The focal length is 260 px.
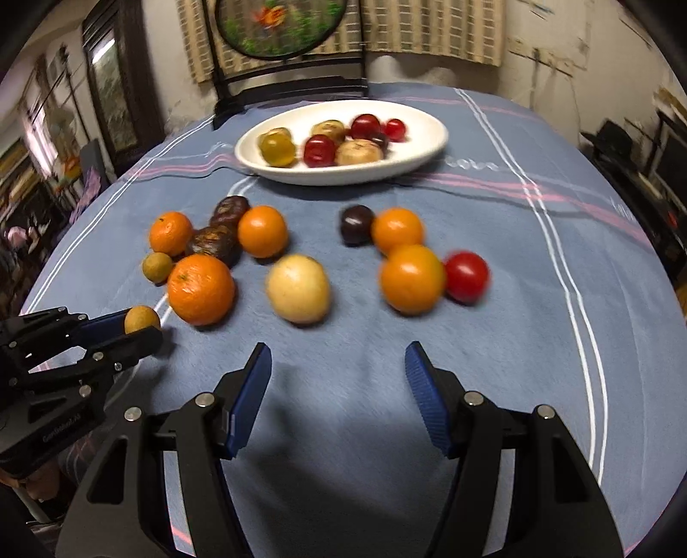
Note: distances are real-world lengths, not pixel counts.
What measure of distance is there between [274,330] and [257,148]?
256 mm

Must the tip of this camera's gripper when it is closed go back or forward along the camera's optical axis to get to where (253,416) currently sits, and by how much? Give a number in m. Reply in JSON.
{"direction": "back", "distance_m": 0.046}

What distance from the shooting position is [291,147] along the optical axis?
25.8cm

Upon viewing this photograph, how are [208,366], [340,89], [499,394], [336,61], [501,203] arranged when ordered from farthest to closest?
[340,89]
[336,61]
[501,203]
[208,366]
[499,394]

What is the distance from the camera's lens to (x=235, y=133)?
400 mm

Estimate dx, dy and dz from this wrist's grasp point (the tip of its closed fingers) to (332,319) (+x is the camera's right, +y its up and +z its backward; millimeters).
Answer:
(-5, 14, -27)

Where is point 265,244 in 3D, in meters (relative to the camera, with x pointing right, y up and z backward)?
(-0.051, 0.025, -0.178)

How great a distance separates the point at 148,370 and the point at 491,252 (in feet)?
0.865

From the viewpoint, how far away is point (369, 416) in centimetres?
11.8

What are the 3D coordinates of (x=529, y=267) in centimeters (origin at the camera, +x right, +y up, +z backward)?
(14.4, 1.0, -16.3)

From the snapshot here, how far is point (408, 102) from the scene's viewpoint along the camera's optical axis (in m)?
0.421

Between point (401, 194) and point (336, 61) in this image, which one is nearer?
point (401, 194)

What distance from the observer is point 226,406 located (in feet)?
0.237

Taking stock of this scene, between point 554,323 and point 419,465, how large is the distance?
0.413 ft

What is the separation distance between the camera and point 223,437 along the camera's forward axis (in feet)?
0.202

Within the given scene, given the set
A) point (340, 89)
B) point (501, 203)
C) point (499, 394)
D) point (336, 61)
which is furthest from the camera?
point (340, 89)

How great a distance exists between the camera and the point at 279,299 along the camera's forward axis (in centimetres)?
14.1

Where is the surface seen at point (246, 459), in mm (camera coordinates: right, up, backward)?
(-47, -91, -105)

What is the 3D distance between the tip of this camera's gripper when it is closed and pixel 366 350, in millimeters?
18

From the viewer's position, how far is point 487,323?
5.59 inches

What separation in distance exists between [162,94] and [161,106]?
0.087 m

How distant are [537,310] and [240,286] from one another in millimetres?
209

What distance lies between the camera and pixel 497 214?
7.89 inches

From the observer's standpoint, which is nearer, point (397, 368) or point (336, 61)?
point (397, 368)

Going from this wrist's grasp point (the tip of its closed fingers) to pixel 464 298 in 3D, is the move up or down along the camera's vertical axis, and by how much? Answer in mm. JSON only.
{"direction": "up", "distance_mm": 26}

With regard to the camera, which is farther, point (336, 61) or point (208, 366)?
point (336, 61)

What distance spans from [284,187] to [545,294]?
0.255m
